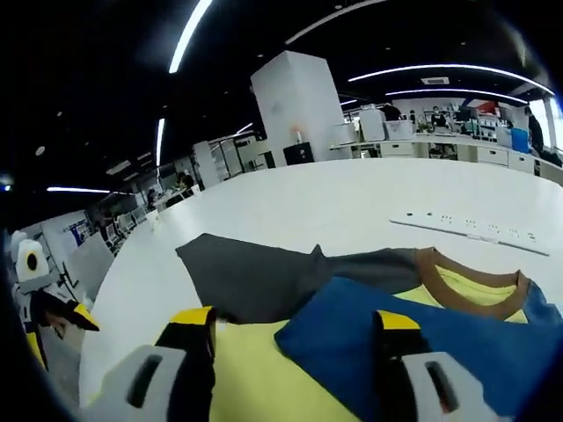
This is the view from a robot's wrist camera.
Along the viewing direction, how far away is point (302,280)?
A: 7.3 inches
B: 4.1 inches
A: 7.3 inches

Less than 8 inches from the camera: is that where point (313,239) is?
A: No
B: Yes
A: No

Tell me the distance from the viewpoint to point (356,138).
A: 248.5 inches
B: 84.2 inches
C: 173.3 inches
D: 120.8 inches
B: 84.2 inches

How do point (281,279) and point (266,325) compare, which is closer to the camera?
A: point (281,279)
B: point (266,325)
B: point (266,325)

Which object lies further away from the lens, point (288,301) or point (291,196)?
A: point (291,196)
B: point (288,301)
A: point (291,196)

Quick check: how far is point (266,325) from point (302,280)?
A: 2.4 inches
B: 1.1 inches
A: 2.4 inches

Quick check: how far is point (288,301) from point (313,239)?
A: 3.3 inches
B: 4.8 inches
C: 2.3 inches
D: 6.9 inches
B: 4.8 inches

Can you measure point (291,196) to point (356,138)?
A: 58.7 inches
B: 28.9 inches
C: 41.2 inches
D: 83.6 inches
D: 83.6 inches

